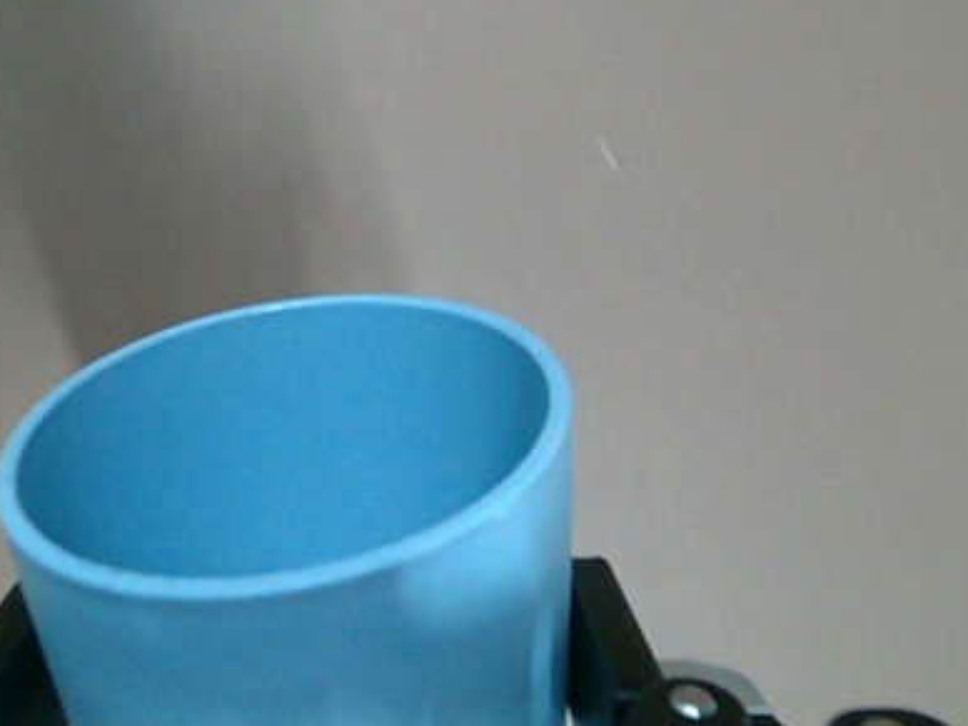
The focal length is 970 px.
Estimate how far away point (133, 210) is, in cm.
26.9
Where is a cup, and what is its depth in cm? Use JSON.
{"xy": [285, 517], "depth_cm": 18.2}
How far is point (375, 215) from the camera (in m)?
0.277
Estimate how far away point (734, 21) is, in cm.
28.8
